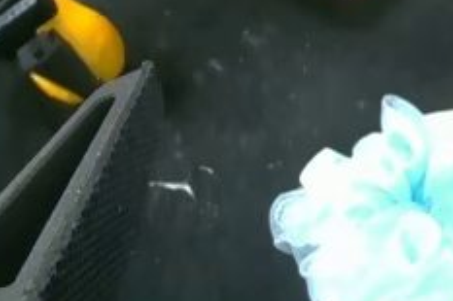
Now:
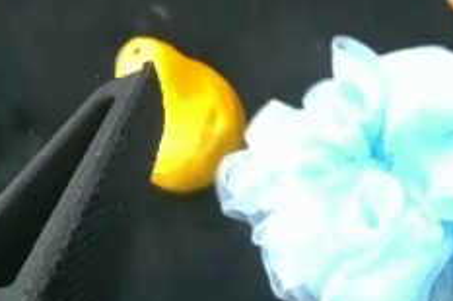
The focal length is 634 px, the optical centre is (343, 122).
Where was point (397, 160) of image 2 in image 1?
[435, 204]
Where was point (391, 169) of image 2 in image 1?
[430, 212]
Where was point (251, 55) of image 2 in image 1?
[301, 109]
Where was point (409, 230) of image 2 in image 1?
[444, 266]
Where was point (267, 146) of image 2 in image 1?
[319, 188]
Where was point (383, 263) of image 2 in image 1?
[421, 294]
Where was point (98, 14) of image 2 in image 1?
[160, 65]
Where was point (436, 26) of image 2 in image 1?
out of view
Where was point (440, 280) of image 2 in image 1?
out of view
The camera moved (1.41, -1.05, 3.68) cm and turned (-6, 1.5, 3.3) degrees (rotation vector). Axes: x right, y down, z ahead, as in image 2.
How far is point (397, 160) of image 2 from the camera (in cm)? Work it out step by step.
Same point in image 1: (435, 204)
Lens distortion: small
Corrected for the turn = (435, 204) rotated by (6, -1.5, -3.3) degrees = (420, 132)
Shift in y = 132 - 160 = -28 px
Pixels from centre = 132 - 122 = 10 px
Depth = (focal length · move down - pixels from centre · move ahead) / shift = (634 · (-1.05) - 10 · 3.68) / (-28) = (-665.7 - 36.8) / (-28) = -702.5 / (-28) = 25.1 cm
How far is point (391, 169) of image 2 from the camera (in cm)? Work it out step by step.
Same point in image 1: (430, 212)
Lens distortion: small
Corrected for the turn = (430, 212) rotated by (6, -1.5, -3.3) degrees = (416, 140)
Shift in y = 140 - 169 = -29 px
Pixels from centre = 140 - 122 = 18 px
Depth = (focal length · move down - pixels from centre · move ahead) / shift = (634 · (-1.05) - 18 · 3.68) / (-29) = (-665.7 - 66.24) / (-29) = -731.94 / (-29) = 25.2 cm
